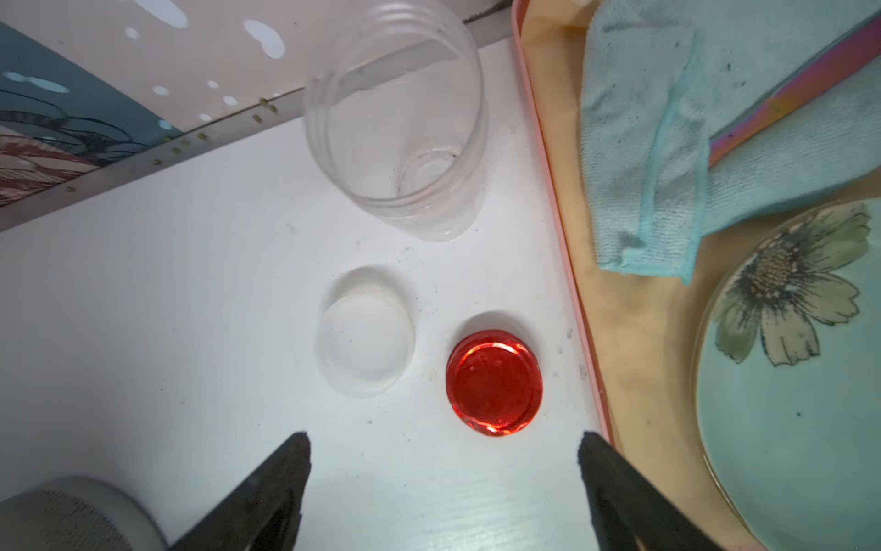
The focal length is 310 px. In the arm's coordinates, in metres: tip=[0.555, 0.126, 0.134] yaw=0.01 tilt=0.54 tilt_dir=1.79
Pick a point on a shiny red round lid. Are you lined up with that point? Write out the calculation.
Shiny red round lid: at (493, 375)
Where the gripper would land: (463, 366)
Gap right in the image ≈ 0.020 m
Gap up in the image ≈ -0.004 m
Image right, in the arm's axes = (cos(yaw), sin(yaw)) = (cos(0.01), sin(0.01)) = (1.000, 0.010)
Image up, in the arm's axes = (-sin(yaw), cos(yaw)) = (-0.010, 1.000)
Move = gap right * image right + gap up * image up = 0.020 * (1.000, 0.010) + (-0.004) * (-0.010, 1.000) = (0.020, -0.004) m
Goal = tip + move = (0.555, 0.126) + (0.020, -0.004) = (0.575, 0.122) m
Distance to move = sqrt(0.020^2 + (-0.004)^2) = 0.02040 m
Lined up (within 0.02 m)? 0.02040 >= 0.02, so no
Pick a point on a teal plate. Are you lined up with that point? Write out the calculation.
Teal plate: at (787, 358)
Where the gripper would land: (463, 366)
Gap right in the image ≈ 0.187 m
Gap up in the image ≈ 0.011 m
Image right, in the arm's axes = (cos(yaw), sin(yaw)) = (cos(0.01), sin(0.01)) = (1.000, 0.010)
Image up, in the arm's axes = (-sin(yaw), cos(yaw)) = (-0.010, 1.000)
Move = gap right * image right + gap up * image up = 0.187 * (1.000, 0.010) + 0.011 * (-0.010, 1.000) = (0.187, 0.013) m
Goal = tip + move = (0.555, 0.126) + (0.187, 0.013) = (0.742, 0.139) m
Distance to move = sqrt(0.187^2 + 0.013^2) = 0.187 m
Lined up (within 0.02 m)? 0.187 >= 0.02, so no
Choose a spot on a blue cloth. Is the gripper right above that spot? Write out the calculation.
Blue cloth: at (683, 62)
Where the gripper would land: (463, 366)
Gap right in the image ≈ 0.116 m
Gap up in the image ≈ 0.159 m
Image right, in the arm's axes = (cos(yaw), sin(yaw)) = (cos(0.01), sin(0.01)) = (1.000, 0.010)
Image up, in the arm's axes = (-sin(yaw), cos(yaw)) = (-0.010, 1.000)
Move = gap right * image right + gap up * image up = 0.116 * (1.000, 0.010) + 0.159 * (-0.010, 1.000) = (0.114, 0.160) m
Goal = tip + move = (0.555, 0.126) + (0.114, 0.160) = (0.669, 0.286) m
Distance to move = sqrt(0.114^2 + 0.160^2) = 0.196 m
Lined up (within 0.02 m)? 0.196 >= 0.02, so no
